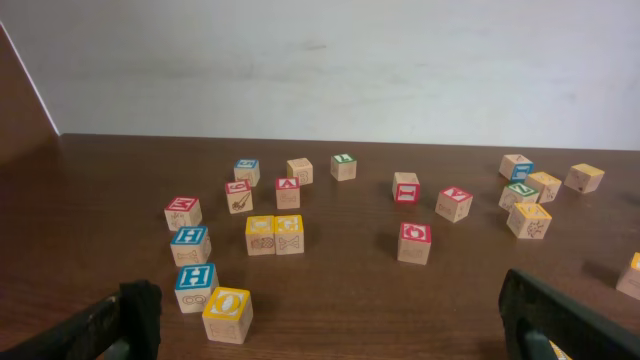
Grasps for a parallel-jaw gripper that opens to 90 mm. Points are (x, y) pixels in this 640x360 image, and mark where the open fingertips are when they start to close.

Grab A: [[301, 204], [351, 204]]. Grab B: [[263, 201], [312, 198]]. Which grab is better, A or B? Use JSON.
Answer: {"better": "B", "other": "misses"}

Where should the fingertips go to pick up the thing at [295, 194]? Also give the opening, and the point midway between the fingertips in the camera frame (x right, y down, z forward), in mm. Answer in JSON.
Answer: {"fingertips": [[269, 197], [306, 195]], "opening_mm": 52, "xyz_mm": [-45, 22, 454]}

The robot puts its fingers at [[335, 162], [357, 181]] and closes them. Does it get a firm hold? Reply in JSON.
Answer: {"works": true}

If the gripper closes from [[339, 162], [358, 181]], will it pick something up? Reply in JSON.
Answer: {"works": true}

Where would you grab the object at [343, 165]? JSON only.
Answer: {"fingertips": [[327, 174], [357, 169]]}

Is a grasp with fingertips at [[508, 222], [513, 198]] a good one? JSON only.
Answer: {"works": false, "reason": "finger_hits_object"}

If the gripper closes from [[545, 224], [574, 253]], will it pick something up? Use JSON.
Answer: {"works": false, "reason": "slips"}

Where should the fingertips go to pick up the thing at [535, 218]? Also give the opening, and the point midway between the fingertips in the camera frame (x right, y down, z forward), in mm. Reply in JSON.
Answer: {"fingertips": [[502, 216], [550, 238]], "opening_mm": 57, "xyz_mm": [252, 56, 395]}

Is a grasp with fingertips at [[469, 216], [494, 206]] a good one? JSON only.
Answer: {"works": false, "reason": "finger_hits_object"}

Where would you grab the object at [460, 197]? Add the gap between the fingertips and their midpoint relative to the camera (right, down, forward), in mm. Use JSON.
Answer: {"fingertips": [[420, 202], [485, 218]], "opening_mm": 82, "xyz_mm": [173, 39, 425]}

